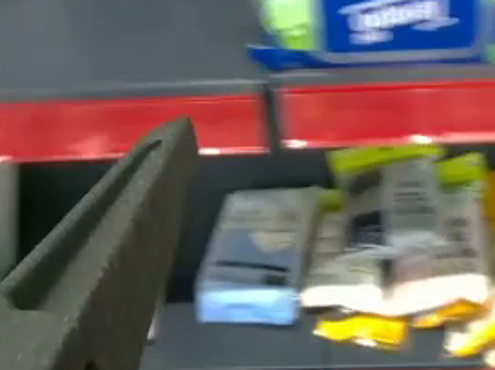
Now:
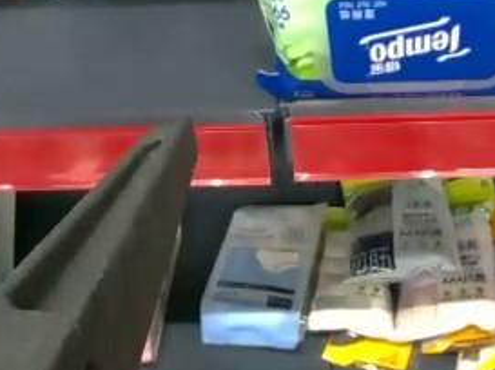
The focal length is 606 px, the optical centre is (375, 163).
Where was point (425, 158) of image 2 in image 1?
[411, 126]
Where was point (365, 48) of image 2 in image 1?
[349, 17]
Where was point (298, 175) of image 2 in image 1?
[290, 141]
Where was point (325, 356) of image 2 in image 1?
[320, 331]
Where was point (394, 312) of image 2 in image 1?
[386, 288]
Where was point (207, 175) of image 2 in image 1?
[203, 144]
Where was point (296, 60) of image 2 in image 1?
[283, 31]
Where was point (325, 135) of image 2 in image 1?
[315, 104]
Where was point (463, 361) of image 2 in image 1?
[454, 334]
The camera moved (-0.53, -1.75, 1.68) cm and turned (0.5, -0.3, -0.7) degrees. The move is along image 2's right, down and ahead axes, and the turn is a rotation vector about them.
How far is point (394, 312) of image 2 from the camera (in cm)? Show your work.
In image 1: (386, 288)
Lens distortion: small
Corrected for the turn = (386, 288) rotated by (-0.5, 0.3, 0.7) degrees = (388, 294)
Disparity in y = 294 - 312 = -18 px
Pixels from centre = 294 - 163 = 131 px
Depth = (focal length * move down - pixels from centre * move ahead) / disparity = (606 * (-1.75) - 131 * 1.68) / (-18) = (-1060.5 - 220.08) / (-18) = -1280.58 / (-18) = 71.1 cm
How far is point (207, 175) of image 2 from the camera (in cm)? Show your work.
In image 1: (203, 144)
Lens distortion: small
Corrected for the turn = (203, 144) rotated by (-0.5, 0.3, 0.7) degrees = (207, 147)
Disparity in y = 147 - 175 = -28 px
Pixels from centre = 147 - 163 = -16 px
Depth = (focal length * move down - pixels from centre * move ahead) / disparity = (606 * (-1.75) - (-16) * 1.68) / (-28) = (-1060.5 - (-26.88)) / (-28) = -1033.62 / (-28) = 36.9 cm
